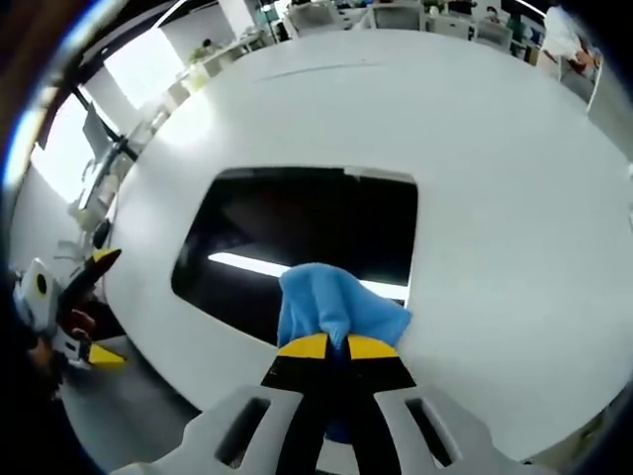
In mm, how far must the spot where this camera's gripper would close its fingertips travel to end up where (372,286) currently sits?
33

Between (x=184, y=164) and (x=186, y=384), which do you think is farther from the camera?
(x=184, y=164)

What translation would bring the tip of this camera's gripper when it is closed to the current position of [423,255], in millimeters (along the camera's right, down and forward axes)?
(59, -46, 14)

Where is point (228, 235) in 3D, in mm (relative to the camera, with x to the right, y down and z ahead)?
(-94, -7, 183)

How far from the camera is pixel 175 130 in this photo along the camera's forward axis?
398mm

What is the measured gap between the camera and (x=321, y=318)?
11.5 cm

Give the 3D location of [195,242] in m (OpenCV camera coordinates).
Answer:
(-0.142, 0.000, 0.192)

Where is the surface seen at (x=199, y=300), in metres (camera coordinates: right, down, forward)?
(-0.120, 0.054, 0.163)

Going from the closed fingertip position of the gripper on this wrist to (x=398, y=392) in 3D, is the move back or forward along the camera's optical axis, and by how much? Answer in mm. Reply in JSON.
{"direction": "back", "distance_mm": 71}

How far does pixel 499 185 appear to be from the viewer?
0.15 meters

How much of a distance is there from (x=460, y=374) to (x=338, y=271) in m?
0.12

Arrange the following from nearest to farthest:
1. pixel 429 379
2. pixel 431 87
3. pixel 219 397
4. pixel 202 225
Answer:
pixel 429 379 < pixel 219 397 < pixel 202 225 < pixel 431 87

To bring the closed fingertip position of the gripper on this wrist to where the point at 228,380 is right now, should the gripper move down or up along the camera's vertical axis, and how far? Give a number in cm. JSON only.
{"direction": "down", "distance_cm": 6.0}

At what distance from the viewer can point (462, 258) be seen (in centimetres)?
13.3

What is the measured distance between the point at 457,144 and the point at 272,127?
0.772ft

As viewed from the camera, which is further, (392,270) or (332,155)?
(332,155)

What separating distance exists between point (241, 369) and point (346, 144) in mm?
234

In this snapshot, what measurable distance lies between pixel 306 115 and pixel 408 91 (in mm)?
157

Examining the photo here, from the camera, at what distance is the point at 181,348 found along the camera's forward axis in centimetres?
15.2

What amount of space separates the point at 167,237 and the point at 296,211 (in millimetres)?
191

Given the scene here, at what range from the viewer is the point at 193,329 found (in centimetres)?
15.8

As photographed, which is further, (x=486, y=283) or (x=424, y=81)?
(x=424, y=81)

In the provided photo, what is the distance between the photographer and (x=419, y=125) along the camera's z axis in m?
0.20

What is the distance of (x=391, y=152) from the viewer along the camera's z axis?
0.19m

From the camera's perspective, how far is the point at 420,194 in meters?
0.16

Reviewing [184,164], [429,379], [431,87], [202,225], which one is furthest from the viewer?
[184,164]

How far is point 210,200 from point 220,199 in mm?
17
